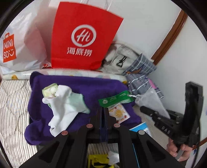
The green packet located at <50, 90> has a depth from the camera of 20 centimeters.
The green sachet located at <115, 100> has a depth from the camera of 28 centimeters.
The purple towel located at <90, 88> has a depth from the camera of 29 centimeters.
The red paper bag located at <82, 39> has a depth from the camera of 23 centimeters.
Pixel <150, 121> has a depth from the camera of 32 centimeters.
Pixel <55, 62> has a depth from the camera of 27 centimeters.
From the lens, pixel <151, 84> is about 43 centimeters away.
